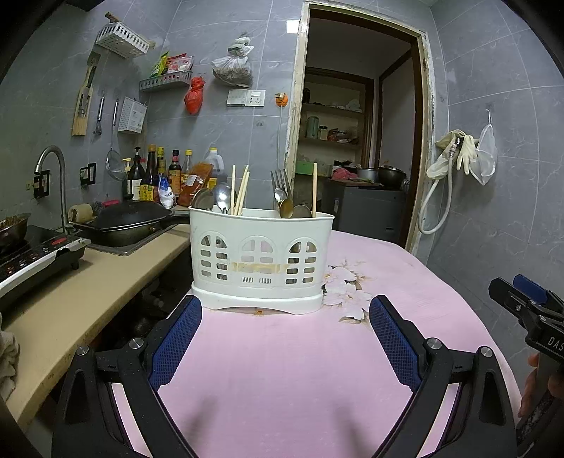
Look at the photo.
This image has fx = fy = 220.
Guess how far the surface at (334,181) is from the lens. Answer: 4.9 ft
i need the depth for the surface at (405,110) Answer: 4.1 ft
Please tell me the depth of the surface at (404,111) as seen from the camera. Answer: 4.2 ft
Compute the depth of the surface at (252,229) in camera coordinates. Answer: 0.8 ft
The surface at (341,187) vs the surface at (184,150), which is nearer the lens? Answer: the surface at (184,150)
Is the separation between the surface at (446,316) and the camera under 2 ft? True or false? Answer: true
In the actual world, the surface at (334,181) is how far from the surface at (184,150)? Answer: 3.4 ft
